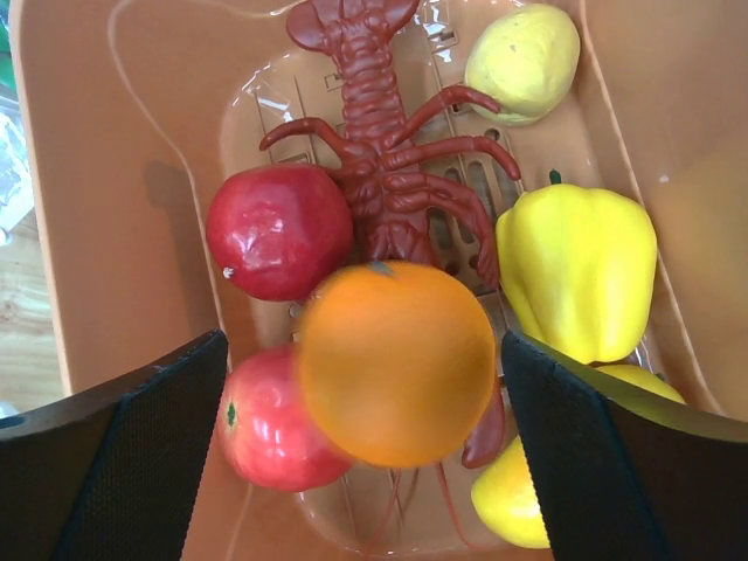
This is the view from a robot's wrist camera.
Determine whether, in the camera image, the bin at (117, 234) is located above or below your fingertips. Above
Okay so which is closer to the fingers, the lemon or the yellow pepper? The yellow pepper
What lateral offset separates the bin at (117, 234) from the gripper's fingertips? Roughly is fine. Left: 12 centimetres
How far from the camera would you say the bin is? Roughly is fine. Roughly 22 centimetres
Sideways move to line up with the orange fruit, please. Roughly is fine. Right: 1 centimetre
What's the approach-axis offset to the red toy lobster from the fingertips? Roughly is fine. Roughly 17 centimetres
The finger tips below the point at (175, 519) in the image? No
